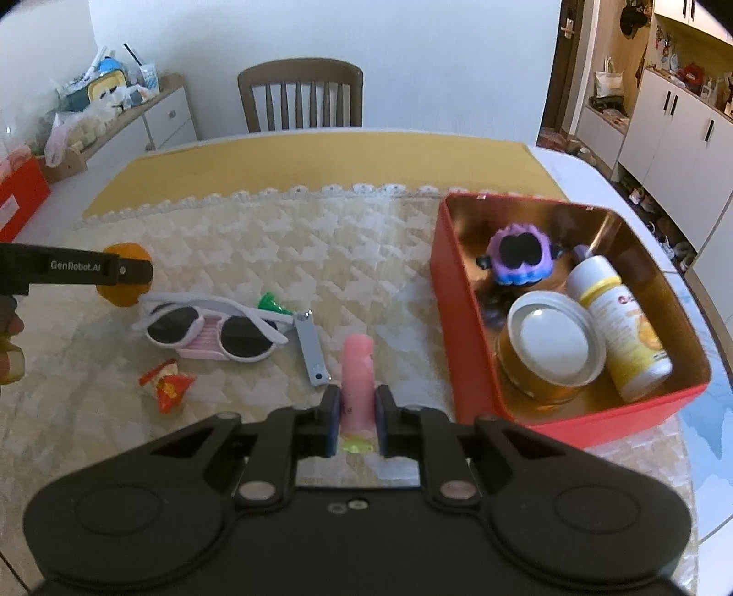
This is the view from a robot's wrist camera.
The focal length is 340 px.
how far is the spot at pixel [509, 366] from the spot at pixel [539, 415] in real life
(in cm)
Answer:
roughly 4.0 centimeters
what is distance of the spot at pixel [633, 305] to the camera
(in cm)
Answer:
The depth is 18.1 centimeters.
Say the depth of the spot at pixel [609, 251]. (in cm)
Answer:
About 25.3 centimeters from the camera.
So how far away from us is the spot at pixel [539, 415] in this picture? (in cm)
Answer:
Roughly 19.4 centimeters.
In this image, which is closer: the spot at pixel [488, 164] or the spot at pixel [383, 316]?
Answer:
That would be the spot at pixel [383, 316].
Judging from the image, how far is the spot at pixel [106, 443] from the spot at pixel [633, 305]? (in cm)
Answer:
My estimate is 38.6 centimeters.
